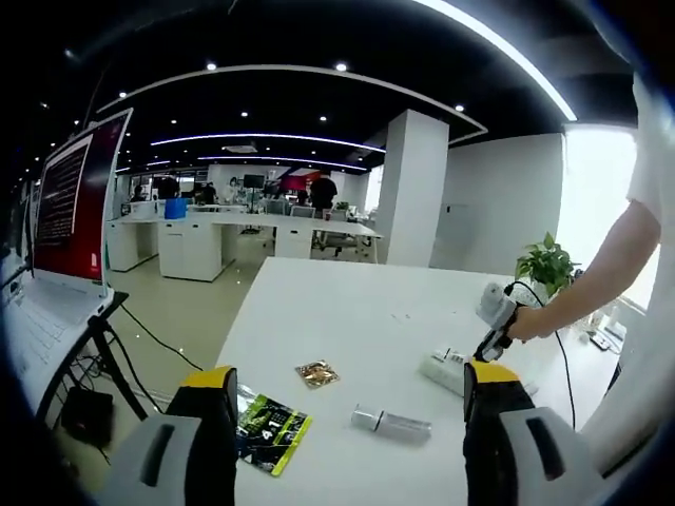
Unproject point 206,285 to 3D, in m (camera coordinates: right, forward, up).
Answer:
(-1.668, 2.257, -0.208)

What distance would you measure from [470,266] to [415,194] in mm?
1355

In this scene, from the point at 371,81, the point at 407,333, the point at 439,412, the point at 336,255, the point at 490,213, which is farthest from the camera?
the point at 336,255

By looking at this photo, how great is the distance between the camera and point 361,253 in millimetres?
4049

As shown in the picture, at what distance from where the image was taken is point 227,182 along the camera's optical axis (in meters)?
5.08

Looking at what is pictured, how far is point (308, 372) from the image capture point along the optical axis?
0.38 m

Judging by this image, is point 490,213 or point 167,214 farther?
point 490,213

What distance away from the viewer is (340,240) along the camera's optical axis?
3.58 metres

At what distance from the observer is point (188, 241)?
2118 millimetres

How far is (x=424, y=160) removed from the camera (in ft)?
8.48

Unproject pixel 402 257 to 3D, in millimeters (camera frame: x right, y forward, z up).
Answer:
(748, 2963, 133)

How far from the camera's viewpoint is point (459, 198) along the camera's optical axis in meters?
3.23

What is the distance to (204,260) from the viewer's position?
2.24 meters

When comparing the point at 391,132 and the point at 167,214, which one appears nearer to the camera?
the point at 167,214

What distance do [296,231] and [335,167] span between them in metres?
3.65

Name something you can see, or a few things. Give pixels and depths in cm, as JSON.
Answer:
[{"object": "small tube", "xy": [390, 424], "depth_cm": 25.9}, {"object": "gold packet", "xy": [316, 372], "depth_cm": 38.4}, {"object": "green sachet", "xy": [269, 430], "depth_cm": 23.9}]

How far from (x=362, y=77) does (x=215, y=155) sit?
15.734 feet

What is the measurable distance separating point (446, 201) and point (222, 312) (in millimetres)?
3733
